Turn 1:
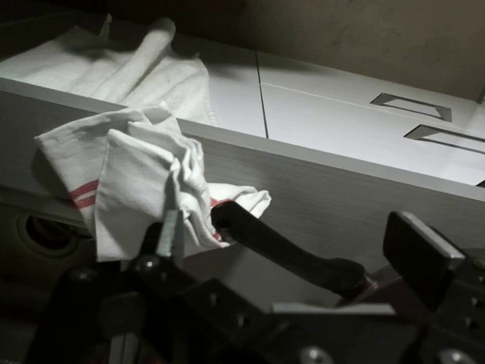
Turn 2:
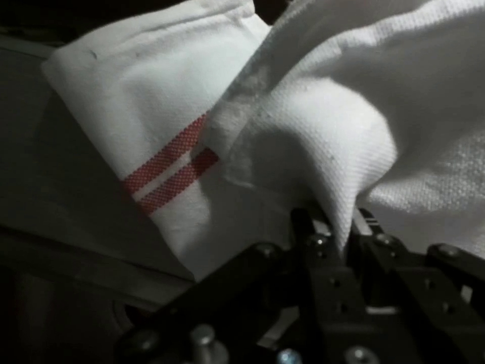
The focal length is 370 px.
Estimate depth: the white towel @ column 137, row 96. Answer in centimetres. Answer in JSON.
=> {"estimate_cm": 18.1}
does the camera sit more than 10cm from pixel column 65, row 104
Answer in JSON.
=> {"estimate": true}
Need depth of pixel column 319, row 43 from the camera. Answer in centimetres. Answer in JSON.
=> {"estimate_cm": 14.3}
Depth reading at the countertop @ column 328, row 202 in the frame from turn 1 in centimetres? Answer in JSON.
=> {"estimate_cm": 39.3}
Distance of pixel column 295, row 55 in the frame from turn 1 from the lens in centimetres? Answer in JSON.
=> {"estimate_cm": 118.3}
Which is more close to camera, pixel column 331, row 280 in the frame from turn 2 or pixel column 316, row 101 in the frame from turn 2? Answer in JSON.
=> {"estimate": "pixel column 331, row 280 in the frame from turn 2"}
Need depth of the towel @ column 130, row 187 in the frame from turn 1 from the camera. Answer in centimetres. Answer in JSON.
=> {"estimate_cm": 33.1}
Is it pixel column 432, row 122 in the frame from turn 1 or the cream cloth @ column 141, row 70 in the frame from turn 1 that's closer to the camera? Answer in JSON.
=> {"estimate": "cream cloth @ column 141, row 70 in the frame from turn 1"}
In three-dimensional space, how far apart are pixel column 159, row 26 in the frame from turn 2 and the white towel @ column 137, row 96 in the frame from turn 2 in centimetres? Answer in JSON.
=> {"estimate_cm": 3.5}
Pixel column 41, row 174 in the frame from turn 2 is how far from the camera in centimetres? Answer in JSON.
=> {"estimate_cm": 22.5}
